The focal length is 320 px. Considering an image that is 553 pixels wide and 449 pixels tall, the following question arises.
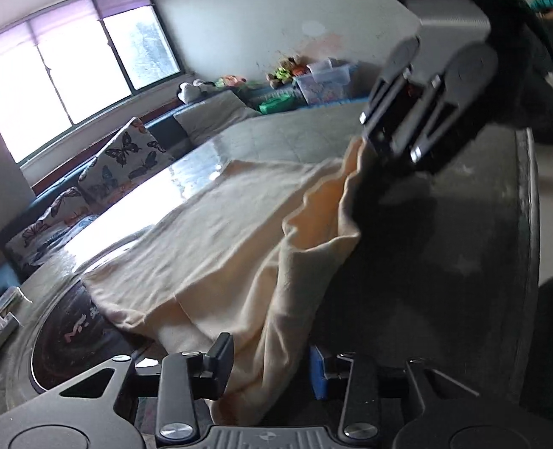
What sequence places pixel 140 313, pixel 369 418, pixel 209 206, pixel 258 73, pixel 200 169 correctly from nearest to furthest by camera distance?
1. pixel 369 418
2. pixel 140 313
3. pixel 209 206
4. pixel 200 169
5. pixel 258 73

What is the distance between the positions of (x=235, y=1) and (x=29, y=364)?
273.9cm

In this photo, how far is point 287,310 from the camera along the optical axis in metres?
0.14

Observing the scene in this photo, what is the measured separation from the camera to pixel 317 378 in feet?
0.34

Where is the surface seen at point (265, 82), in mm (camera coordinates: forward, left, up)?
(2388, 80, 1161)

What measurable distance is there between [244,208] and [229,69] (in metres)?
2.73

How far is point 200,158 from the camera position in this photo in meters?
0.61

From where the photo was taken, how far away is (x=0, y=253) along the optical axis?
130.7cm

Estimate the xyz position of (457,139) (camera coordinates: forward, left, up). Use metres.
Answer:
(0.144, -0.096, 0.048)

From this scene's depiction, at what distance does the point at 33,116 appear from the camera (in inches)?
75.95

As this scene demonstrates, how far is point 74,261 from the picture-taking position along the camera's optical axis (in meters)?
0.41

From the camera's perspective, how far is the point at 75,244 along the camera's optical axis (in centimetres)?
47.9

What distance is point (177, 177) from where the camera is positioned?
56.2 cm

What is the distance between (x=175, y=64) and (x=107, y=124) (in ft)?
3.39

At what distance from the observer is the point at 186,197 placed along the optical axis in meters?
0.44

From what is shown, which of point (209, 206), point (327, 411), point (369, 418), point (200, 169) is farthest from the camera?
point (200, 169)

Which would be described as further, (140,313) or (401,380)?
(140,313)

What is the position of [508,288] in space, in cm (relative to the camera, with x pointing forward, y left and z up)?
(14.1, -13.3, -3.2)

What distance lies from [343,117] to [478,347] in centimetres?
48.2

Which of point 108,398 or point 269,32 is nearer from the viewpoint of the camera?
point 108,398

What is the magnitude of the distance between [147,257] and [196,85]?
2.34 meters

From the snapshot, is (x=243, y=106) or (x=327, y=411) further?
(x=243, y=106)

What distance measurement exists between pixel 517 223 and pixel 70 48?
3172 millimetres
